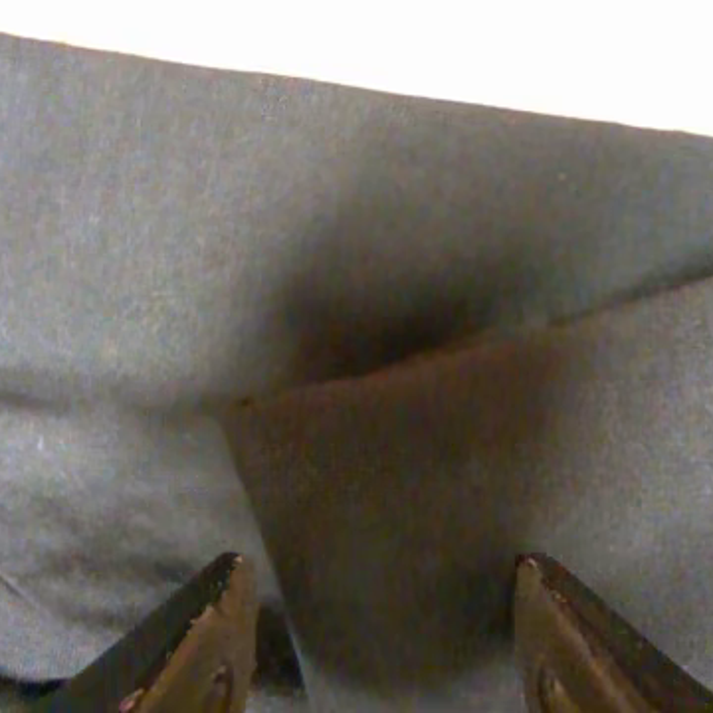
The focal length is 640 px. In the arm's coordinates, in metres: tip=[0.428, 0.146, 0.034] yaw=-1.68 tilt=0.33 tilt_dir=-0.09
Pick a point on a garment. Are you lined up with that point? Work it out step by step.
Garment: pixel (589, 339)
Where the gripper would land: (381, 565)
Offset right in the picture ≈ 0.034 m
Offset up in the picture ≈ 0.036 m
Picture right, in the arm's axes = (cos(yaw), sin(yaw)) = (cos(-1.68), sin(-1.68)) = (-0.109, -0.994)
Picture up, in the arm's axes = (-sin(yaw), cos(yaw)) = (0.994, -0.109)
Move = offset right × picture right + offset up × picture up = 0.034 × (-0.109, -0.994) + 0.036 × (0.994, -0.109) = (0.032, -0.038) m
Target = tip + move = (0.428, 0.146) + (0.032, -0.038) = (0.460, 0.108) m
Distance to move = √(0.032² + (-0.038)²) = 0.050 m
Lined up (within 0.02 m)? 0.050 ≥ 0.02, so no
